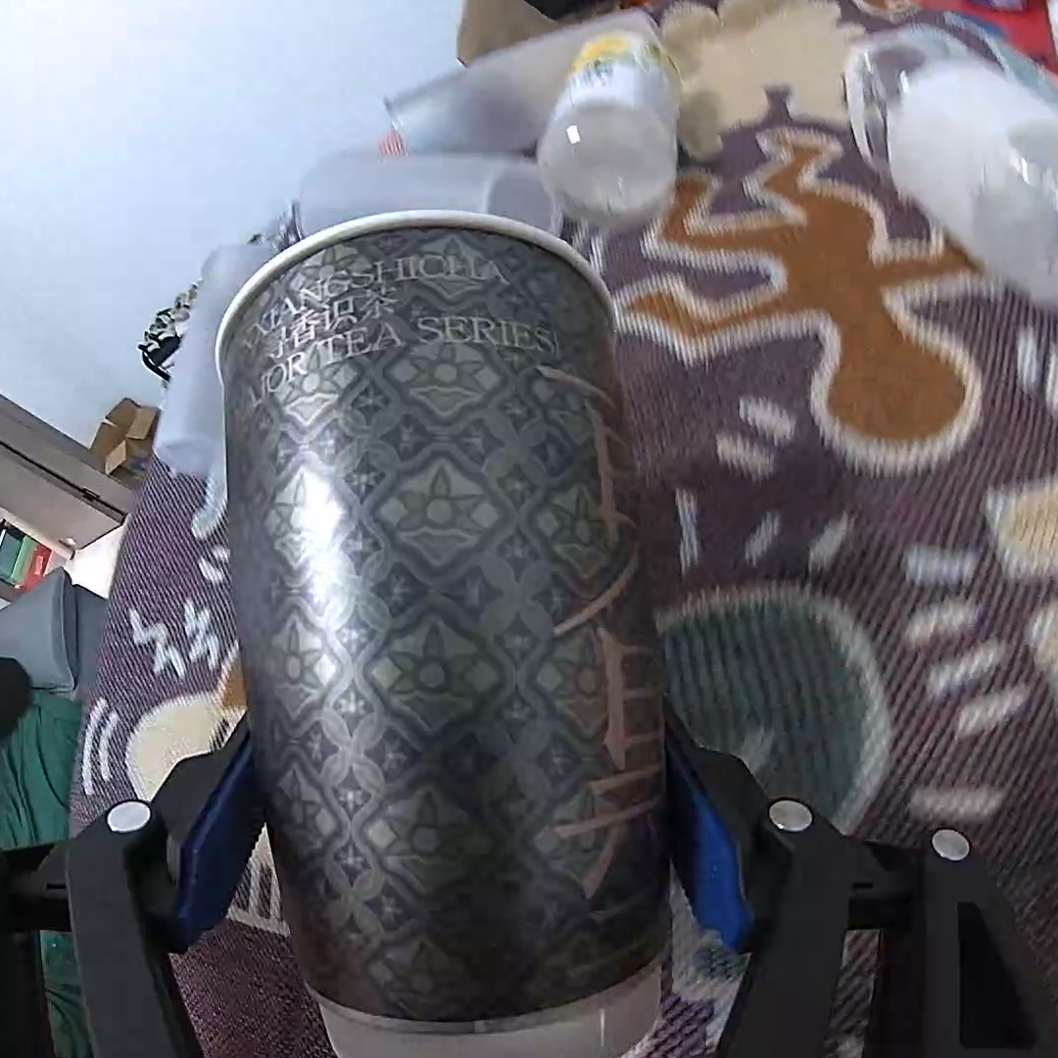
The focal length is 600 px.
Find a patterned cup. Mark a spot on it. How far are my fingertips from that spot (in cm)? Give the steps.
Where the fingertips would meet: pixel (461, 705), depth: about 12.9 cm
Patterned cup: pixel (446, 611), depth: about 7.9 cm
Ahead = object depth - fingertip depth = 7.9 - 12.9 = -5.0 cm
Right of the fingertips: about -0.2 cm
Down from the fingertips: about -2.7 cm
Total distance = sqrt(ahead^2 + right^2 + down^2) = sqrt((-5.0)^2 + (-0.2)^2 + (-2.7)^2) = 5.7 cm
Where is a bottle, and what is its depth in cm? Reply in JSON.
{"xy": [612, 123], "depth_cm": 21.0}
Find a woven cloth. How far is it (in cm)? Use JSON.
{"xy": [946, 553], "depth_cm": 11.8}
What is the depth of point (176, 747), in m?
0.275
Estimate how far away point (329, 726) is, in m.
0.079
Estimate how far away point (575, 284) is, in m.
0.103
